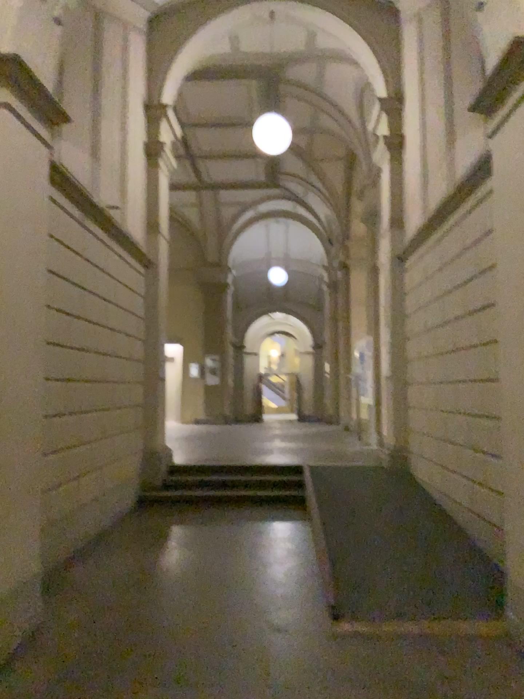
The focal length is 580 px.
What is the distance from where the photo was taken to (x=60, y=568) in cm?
437

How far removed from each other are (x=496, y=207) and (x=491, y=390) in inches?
63.7

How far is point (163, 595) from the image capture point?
12.6ft

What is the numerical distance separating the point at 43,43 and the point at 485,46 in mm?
2594

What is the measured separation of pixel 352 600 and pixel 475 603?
75 cm

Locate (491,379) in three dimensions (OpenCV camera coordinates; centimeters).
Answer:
(178, 29, 450)

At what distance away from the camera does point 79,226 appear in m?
4.88

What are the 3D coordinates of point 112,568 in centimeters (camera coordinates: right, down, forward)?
(-113, 172, 443)

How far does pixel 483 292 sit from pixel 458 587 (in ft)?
7.07

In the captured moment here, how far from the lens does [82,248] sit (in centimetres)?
492

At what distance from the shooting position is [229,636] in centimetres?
325

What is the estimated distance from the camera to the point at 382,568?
4219 mm

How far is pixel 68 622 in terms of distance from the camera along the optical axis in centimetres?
341

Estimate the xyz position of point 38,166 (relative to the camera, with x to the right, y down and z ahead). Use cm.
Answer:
(-126, -99, 330)

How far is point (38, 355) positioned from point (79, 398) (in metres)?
1.61

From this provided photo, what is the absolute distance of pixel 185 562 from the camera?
4539 mm

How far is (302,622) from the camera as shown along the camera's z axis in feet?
11.3
